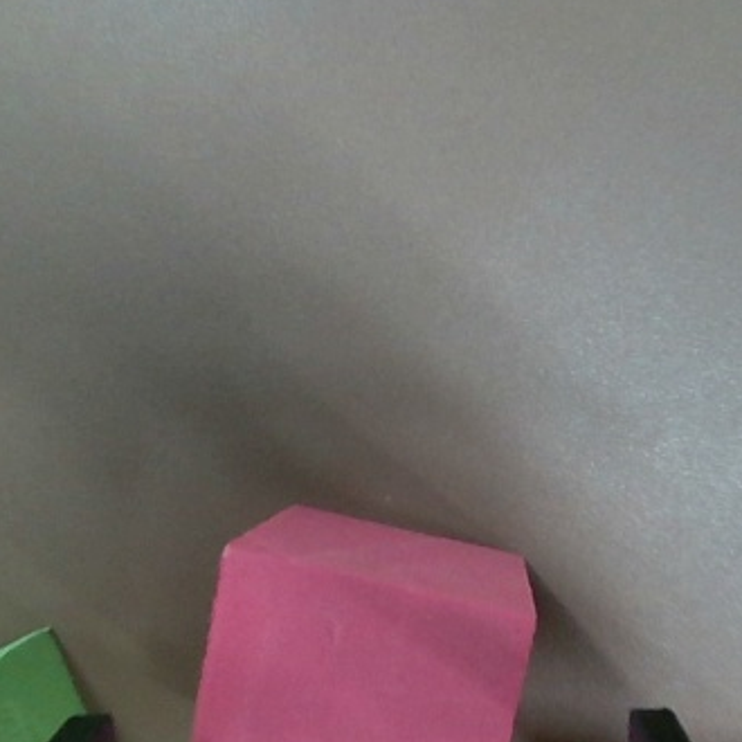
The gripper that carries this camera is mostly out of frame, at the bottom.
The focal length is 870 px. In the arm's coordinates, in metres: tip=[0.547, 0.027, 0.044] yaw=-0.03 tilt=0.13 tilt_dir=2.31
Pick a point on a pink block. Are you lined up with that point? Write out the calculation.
Pink block: at (369, 644)
Where the gripper would land: (375, 722)
Gap right in the image ≈ 0.001 m
Gap up in the image ≈ 0.018 m
Image right, in the arm's axes = (cos(yaw), sin(yaw)) = (cos(-0.03), sin(-0.03)) = (1.000, -0.030)
Image up, in the arm's axes = (-sin(yaw), cos(yaw)) = (0.030, 1.000)
Move = gap right * image right + gap up * image up = 0.001 * (1.000, -0.030) + 0.018 * (0.030, 1.000) = (0.002, 0.018) m
Goal = tip + move = (0.547, 0.027) + (0.002, 0.018) = (0.549, 0.045) m
Distance to move = sqrt(0.002^2 + 0.018^2) = 0.018 m
Lined up (within 0.02 m)? 0.018 < 0.02, so yes
